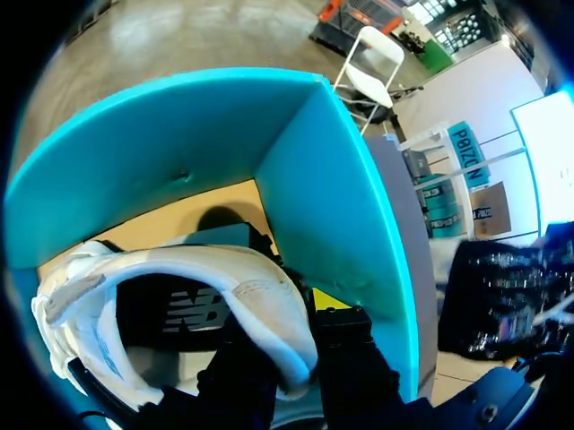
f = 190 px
the teal wall @ (331,196) depth (from camera) (mm)	95
the surface at (391,311) camera distance (mm)	80
distance camera to the surface at (275,89) (mm)	69
camera-to-surface at (309,219) distance (mm)	120
farther item, the surface at (369,164) vs the surface at (365,300)	surface at (365,300)
sensor-to-surface at (364,159) distance (mm)	72
Distance (the teal wall @ (331,196), the surface at (365,300)) (mm)	61
